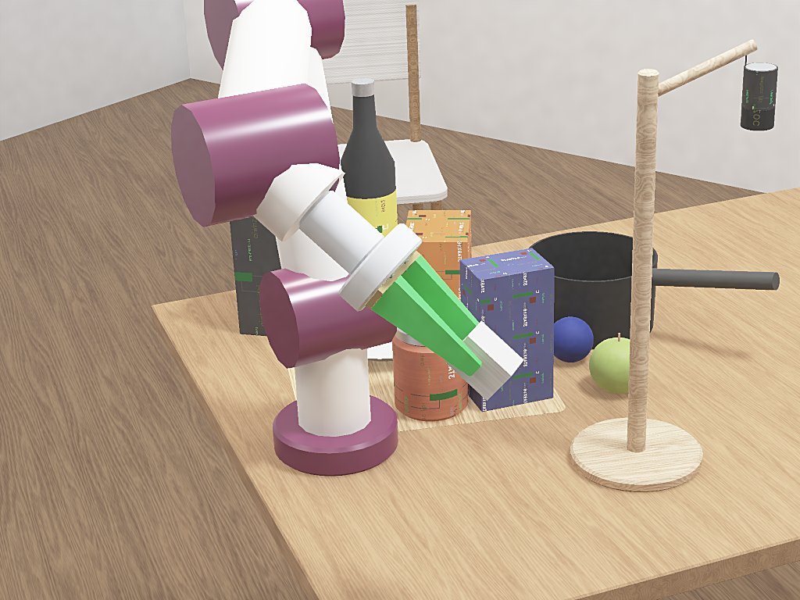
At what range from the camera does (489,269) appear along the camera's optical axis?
5.537ft

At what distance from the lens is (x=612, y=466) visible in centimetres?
158.4

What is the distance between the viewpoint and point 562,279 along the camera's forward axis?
6.050ft

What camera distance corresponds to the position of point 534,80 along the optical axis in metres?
5.150

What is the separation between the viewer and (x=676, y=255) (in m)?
2.144

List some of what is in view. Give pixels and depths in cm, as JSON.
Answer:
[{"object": "box", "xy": [516, 318], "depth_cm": 169.9}, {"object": "ball", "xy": [572, 339], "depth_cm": 180.9}]

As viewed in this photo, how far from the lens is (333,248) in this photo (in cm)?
128.4

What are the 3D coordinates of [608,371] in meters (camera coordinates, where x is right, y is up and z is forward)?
(0.245, -0.084, 1.731)

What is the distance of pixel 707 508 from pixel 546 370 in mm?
290

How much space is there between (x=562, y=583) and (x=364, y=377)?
0.337 m

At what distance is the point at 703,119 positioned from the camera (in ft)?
15.714

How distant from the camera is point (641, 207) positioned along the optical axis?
1493 millimetres

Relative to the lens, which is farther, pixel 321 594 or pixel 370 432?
pixel 370 432

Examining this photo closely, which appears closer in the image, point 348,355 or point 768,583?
point 348,355

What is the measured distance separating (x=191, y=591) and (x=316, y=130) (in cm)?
177.5

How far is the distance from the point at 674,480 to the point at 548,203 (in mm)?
3211

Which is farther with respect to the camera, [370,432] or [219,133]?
[370,432]

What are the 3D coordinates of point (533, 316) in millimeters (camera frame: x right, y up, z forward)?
(154, -18, 1705)
